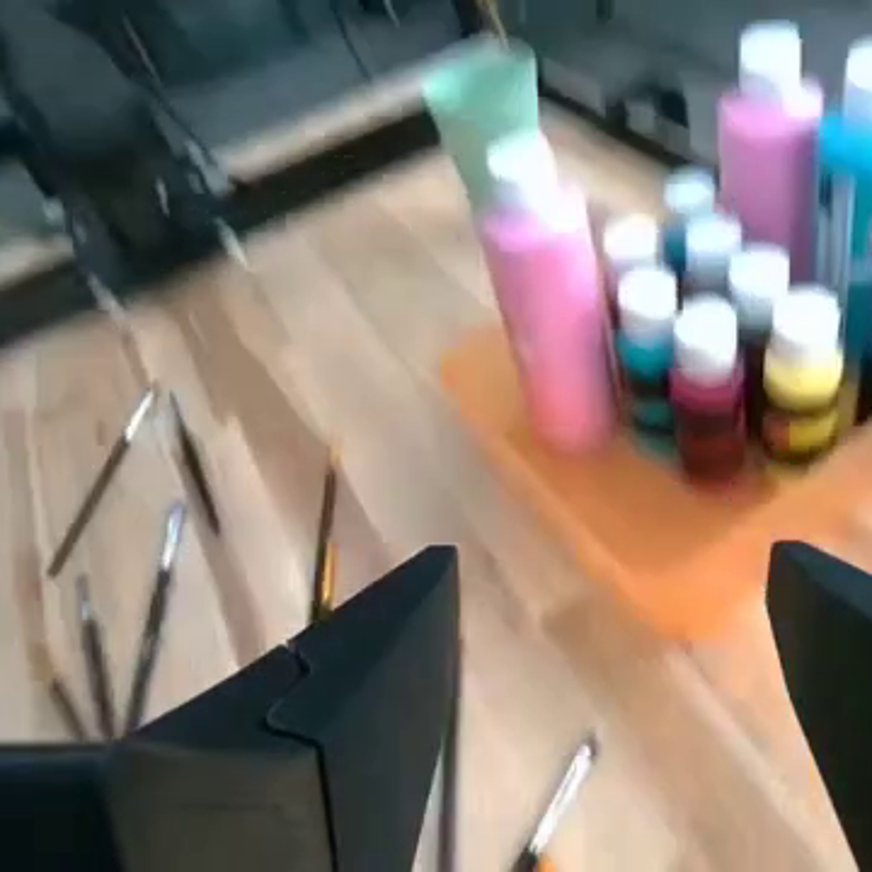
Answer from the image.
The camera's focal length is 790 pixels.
To nudge the taller pink bottle at (771, 107) with the gripper, which way should the gripper head, left or right, from the camera's view?
1) left
2) right

2

If the taller pink bottle at (771, 107) switched sides relative to the gripper, would it end up on the camera's left?
1) yes
2) no

1

Suppose the image is cut down the middle and the two halves trade places. Would the part of the tray at (669, 541) then sit in the right-hand half?
1) yes
2) no

2

Suppose the image is mirrored so that its left and right trade places. Is the tray at (669, 541) then on the left or right side?
1) right
2) left

2

